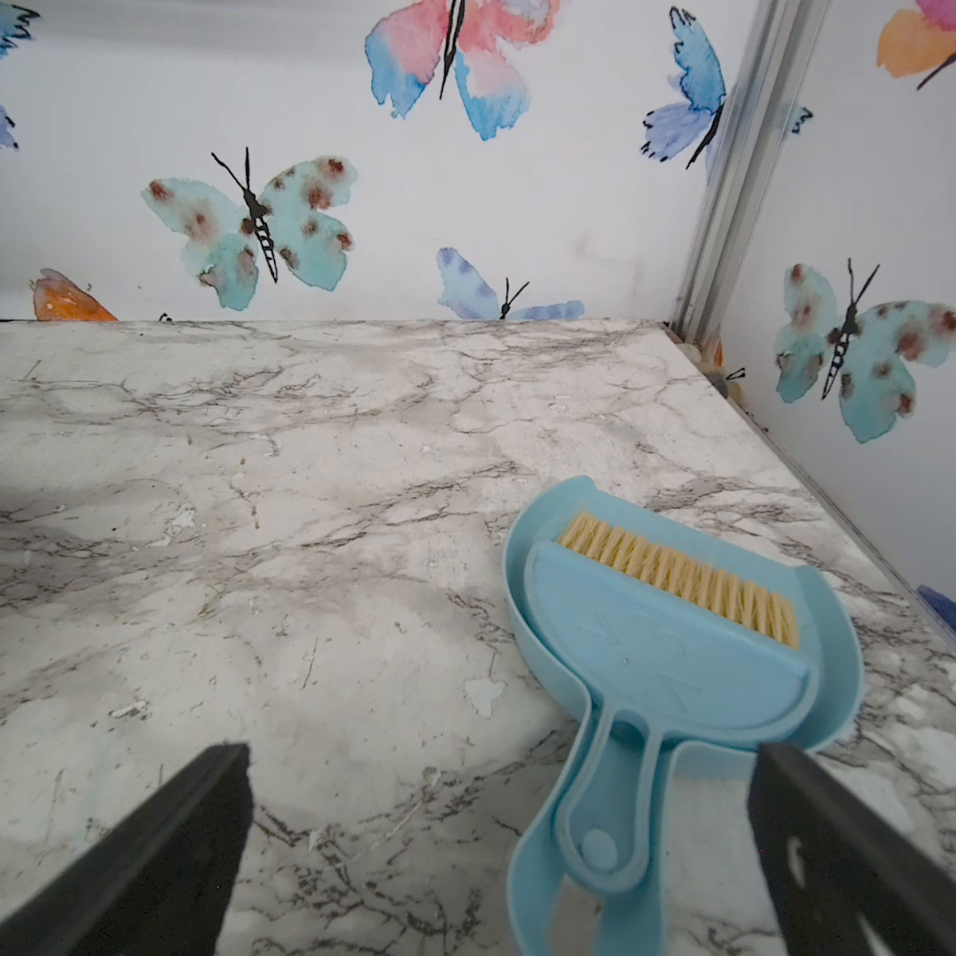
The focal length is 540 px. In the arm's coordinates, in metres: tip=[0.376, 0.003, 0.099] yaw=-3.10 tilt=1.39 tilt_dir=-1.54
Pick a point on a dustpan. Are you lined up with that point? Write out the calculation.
Dustpan: at (540, 903)
Going straight down, the gripper lands at: (464, 945)
Offset right in the image ≈ 0.017 m
Offset up in the image ≈ 0.000 m
Image right, in the arm's axes = (cos(yaw), sin(yaw)) = (cos(-3.10), sin(-3.10)) = (-0.999, -0.042)
Image up, in the arm's axes = (-sin(yaw), cos(yaw)) = (0.042, -0.999)
Move = offset right × image right + offset up × image up = 0.017 × (-0.999, -0.042) + 0.000 × (0.042, -0.999) = (-0.017, -0.001) m
Target = tip + move = (0.376, 0.003) + (-0.017, -0.001) = (0.359, 0.002) m
Length of the move = √((-0.017)² + (-0.001)²) = 0.017 m
Lined up (within 0.02 m)? 0.017 < 0.02, so yes
